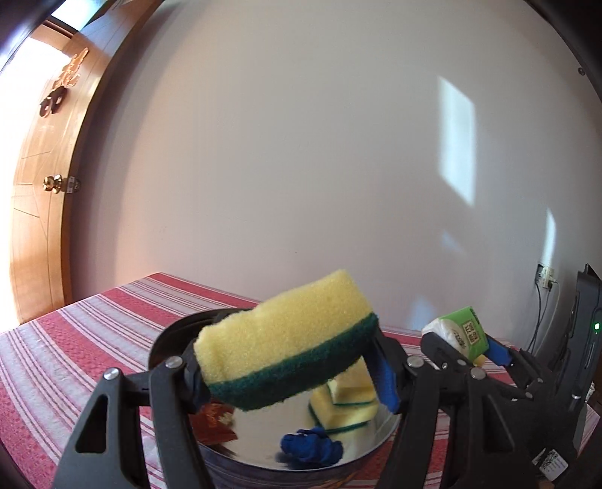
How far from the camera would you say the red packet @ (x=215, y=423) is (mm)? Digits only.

148

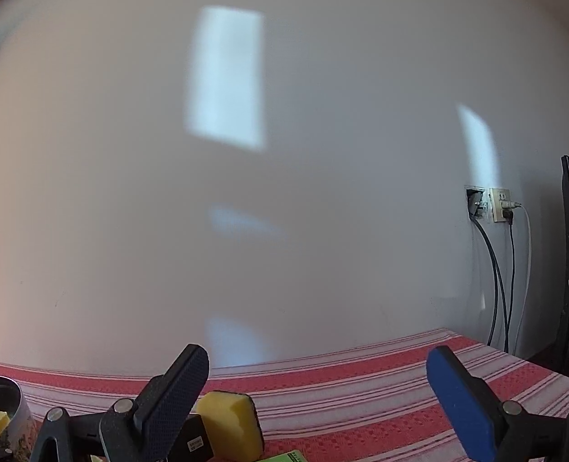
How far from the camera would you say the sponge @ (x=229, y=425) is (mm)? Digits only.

190

